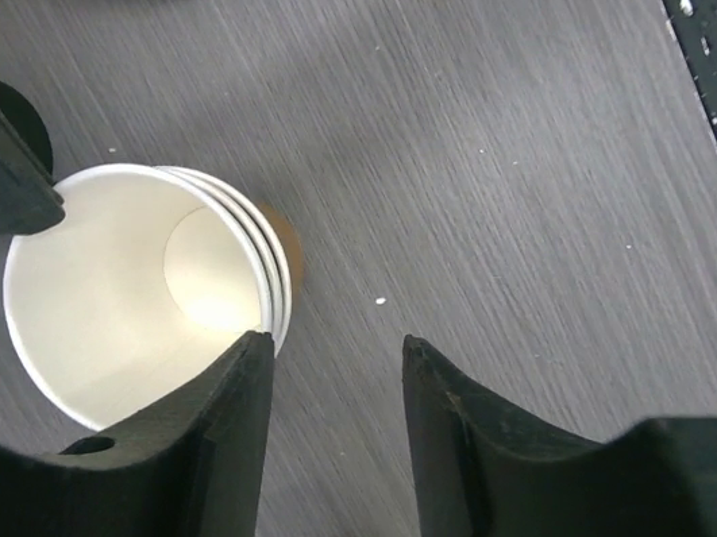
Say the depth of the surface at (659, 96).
27.2cm
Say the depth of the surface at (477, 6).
27.1cm
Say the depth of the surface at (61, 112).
29.5cm
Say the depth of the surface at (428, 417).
10.0cm
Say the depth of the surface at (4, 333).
31.8cm
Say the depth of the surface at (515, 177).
28.3cm
